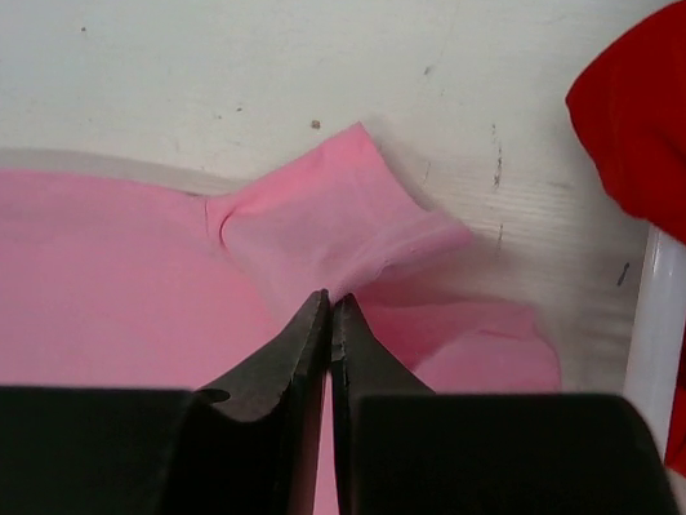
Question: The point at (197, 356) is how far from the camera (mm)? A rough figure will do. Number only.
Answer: 335

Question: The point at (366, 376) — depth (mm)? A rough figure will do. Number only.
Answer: 86

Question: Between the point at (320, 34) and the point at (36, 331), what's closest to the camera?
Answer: point at (320, 34)

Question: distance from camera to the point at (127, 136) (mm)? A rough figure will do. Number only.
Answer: 358

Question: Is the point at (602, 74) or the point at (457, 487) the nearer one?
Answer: point at (457, 487)

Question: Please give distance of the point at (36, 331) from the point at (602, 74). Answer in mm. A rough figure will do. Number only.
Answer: 407

